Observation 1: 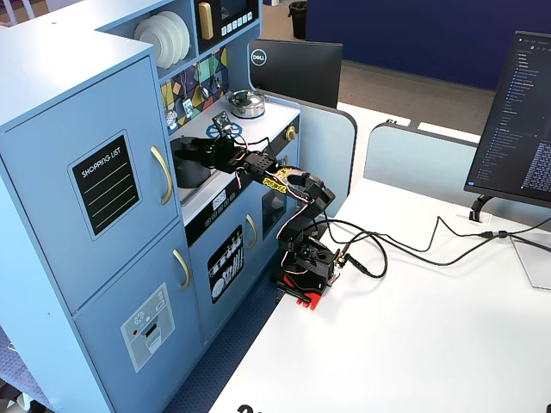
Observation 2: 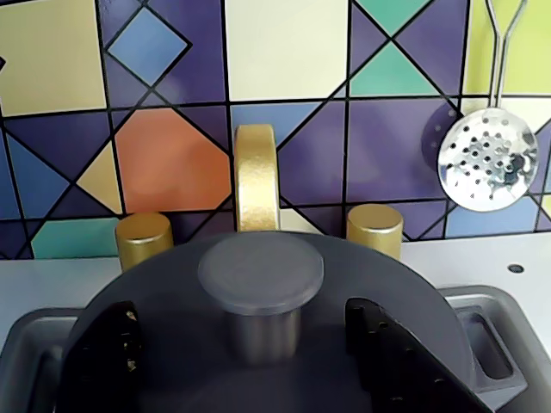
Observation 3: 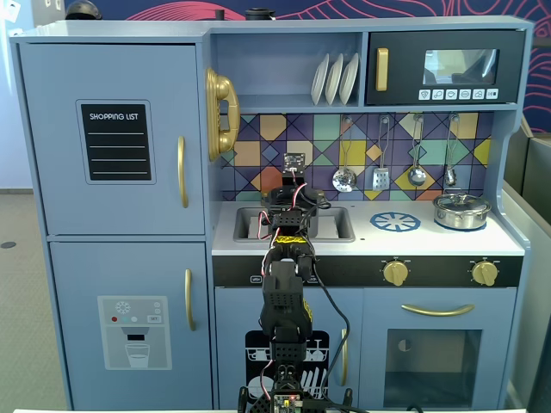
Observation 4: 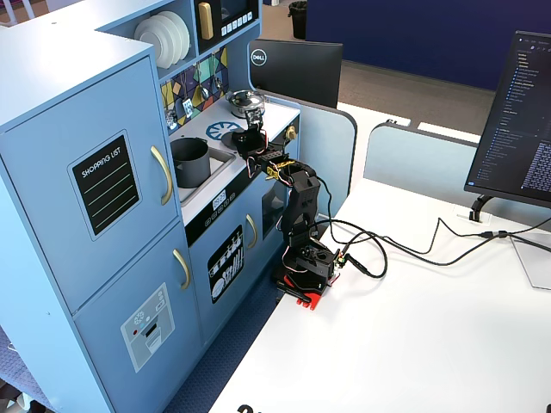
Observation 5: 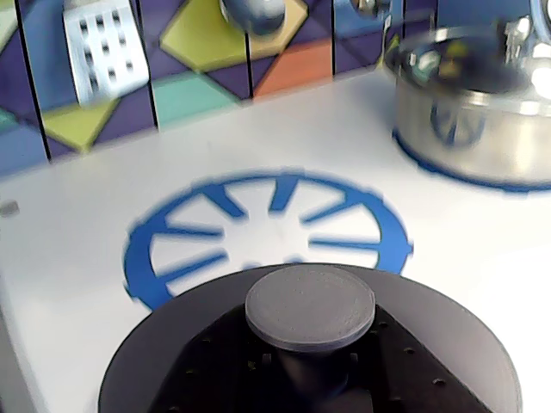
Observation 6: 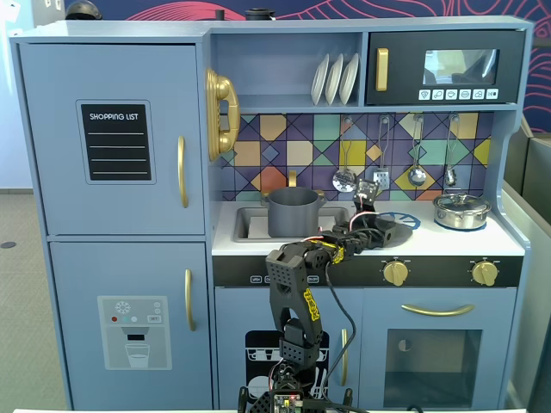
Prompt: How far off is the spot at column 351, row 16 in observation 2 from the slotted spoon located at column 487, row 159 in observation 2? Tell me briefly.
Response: That's roughly 0.099 m.

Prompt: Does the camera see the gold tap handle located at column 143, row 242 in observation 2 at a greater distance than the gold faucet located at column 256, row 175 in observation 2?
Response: yes

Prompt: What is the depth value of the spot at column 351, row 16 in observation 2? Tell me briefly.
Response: Looks like 0.260 m.

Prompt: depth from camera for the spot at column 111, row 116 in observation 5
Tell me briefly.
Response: Its depth is about 0.286 m.

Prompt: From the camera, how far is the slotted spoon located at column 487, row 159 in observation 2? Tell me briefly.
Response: 0.282 m from the camera.

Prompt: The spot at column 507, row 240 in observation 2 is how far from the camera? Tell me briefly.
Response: Close to 0.325 m.

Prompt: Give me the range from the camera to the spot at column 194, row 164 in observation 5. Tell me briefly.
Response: Roughly 0.268 m.

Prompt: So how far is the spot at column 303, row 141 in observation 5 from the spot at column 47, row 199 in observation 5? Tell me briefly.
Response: About 0.124 m, straight-line.

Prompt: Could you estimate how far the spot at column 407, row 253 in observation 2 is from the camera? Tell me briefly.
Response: The spot at column 407, row 253 in observation 2 sits about 0.318 m away.

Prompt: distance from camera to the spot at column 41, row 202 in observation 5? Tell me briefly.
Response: It's 0.247 m away.

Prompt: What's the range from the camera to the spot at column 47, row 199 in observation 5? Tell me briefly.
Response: Depth: 0.249 m.

